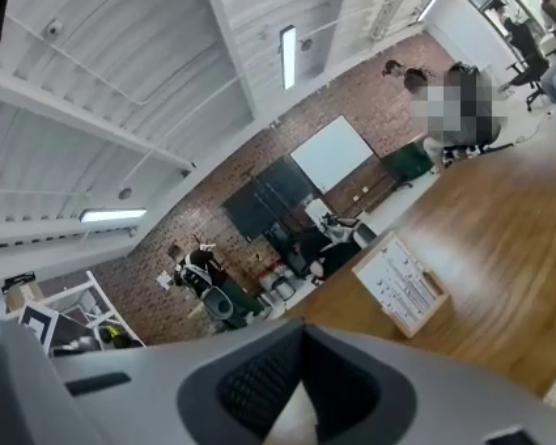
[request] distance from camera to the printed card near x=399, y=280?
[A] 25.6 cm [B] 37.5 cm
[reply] [A]
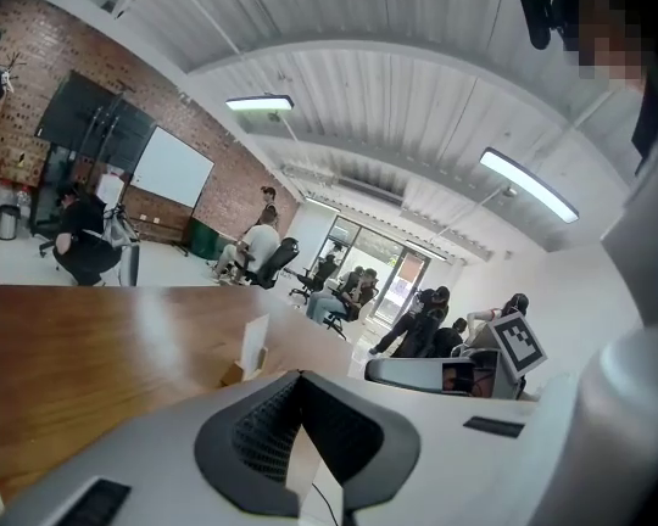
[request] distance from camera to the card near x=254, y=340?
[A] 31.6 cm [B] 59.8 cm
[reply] [A]
